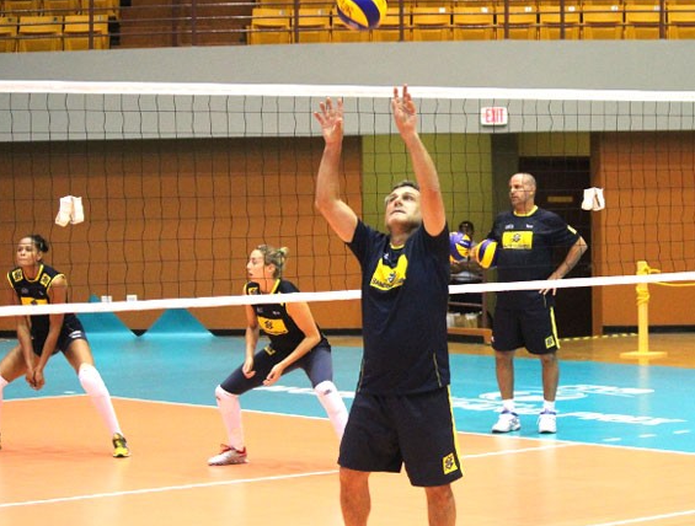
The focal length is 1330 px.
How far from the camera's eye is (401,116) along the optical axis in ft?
17.1

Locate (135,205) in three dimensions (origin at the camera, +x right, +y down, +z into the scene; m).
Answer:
(-3.13, -0.85, 19.69)

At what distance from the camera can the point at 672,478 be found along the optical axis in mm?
8079

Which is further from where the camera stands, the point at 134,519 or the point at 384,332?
the point at 134,519

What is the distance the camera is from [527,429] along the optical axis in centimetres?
1026

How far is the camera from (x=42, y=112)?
703 inches

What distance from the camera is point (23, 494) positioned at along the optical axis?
26.2 feet

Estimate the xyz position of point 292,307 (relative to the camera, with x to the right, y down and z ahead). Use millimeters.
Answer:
(-357, 290, 8573)

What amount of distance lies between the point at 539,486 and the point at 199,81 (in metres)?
10.6

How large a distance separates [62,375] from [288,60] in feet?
17.3

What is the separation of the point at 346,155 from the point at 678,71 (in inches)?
190

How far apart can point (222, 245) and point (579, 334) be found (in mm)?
5431

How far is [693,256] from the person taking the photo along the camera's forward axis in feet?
62.5

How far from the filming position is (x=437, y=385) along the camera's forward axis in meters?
5.35

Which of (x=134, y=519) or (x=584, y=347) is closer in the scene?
(x=134, y=519)

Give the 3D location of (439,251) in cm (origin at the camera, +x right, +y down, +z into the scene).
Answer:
(37, -5, 534)

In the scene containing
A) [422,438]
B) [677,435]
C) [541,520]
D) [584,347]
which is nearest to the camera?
[422,438]

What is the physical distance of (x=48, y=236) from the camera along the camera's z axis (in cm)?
1973

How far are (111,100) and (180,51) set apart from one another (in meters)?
1.13

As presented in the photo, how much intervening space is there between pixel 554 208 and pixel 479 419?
9255 millimetres

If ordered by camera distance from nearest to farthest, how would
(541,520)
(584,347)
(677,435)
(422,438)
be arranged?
(422,438), (541,520), (677,435), (584,347)

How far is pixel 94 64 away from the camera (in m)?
17.6
